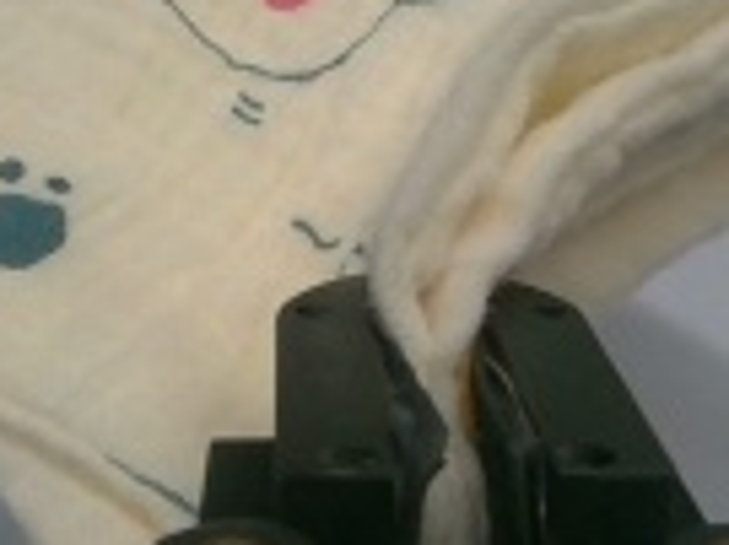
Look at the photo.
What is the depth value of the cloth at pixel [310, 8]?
approximately 5.6 inches
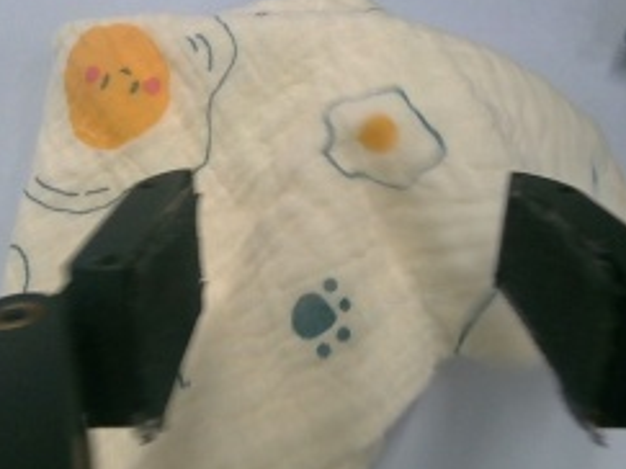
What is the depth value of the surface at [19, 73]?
approximately 7.2 inches
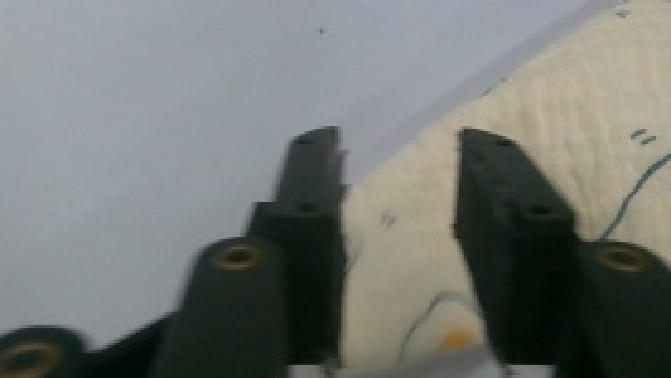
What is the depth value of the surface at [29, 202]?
approximately 6.6 inches
